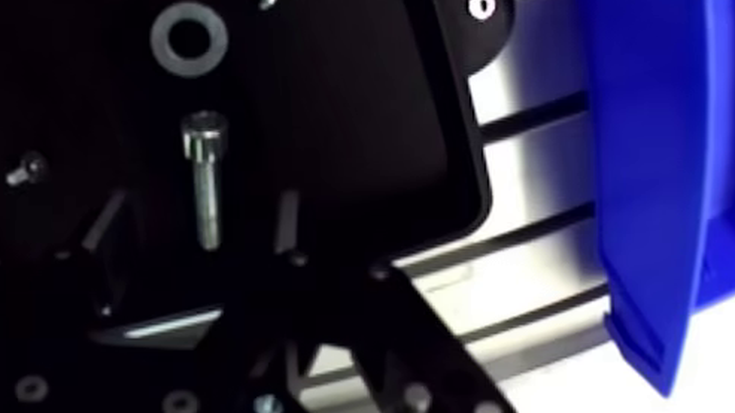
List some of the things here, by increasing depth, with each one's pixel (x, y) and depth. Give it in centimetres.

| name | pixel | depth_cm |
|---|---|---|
| small metal screw | [32, 389] | 7.9 |
| metal washer | [166, 57] | 16.9 |
| long silver screw | [204, 133] | 17.1 |
| small metal screw | [33, 169] | 18.2 |

